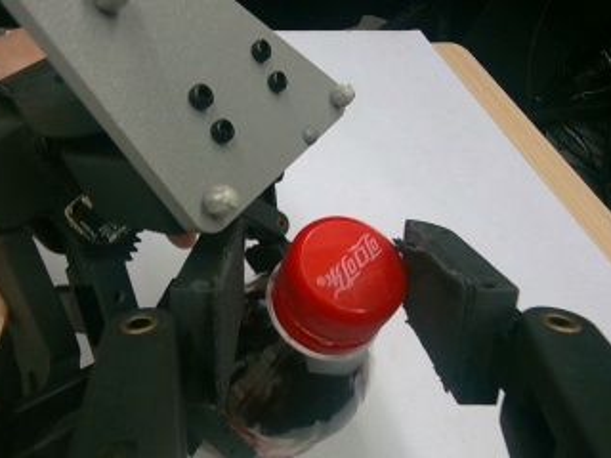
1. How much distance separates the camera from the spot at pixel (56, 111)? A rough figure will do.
7 cm
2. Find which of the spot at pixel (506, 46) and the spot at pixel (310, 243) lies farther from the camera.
The spot at pixel (506, 46)
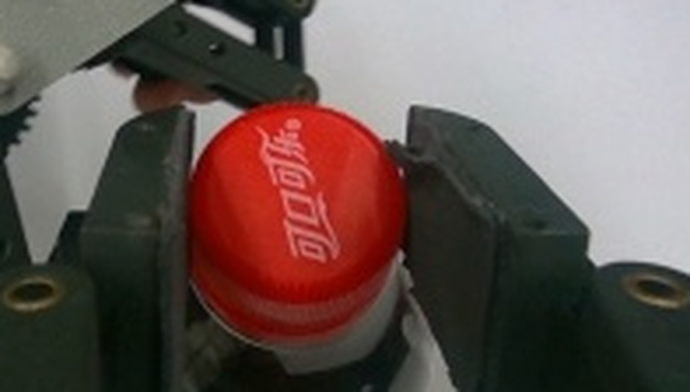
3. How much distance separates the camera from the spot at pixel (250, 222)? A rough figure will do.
11 cm
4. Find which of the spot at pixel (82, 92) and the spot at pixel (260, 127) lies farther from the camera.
The spot at pixel (82, 92)
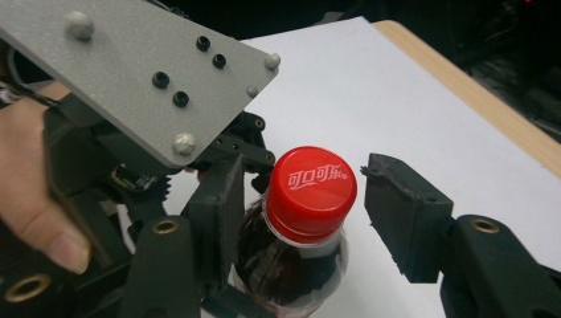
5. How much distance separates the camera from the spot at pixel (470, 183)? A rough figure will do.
35 cm
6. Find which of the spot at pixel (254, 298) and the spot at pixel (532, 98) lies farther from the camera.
The spot at pixel (532, 98)
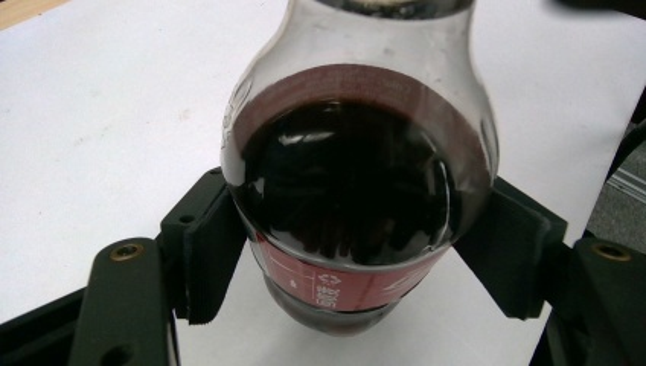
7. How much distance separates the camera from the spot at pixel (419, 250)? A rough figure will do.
7 cm
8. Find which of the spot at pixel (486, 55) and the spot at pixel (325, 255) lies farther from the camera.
The spot at pixel (486, 55)
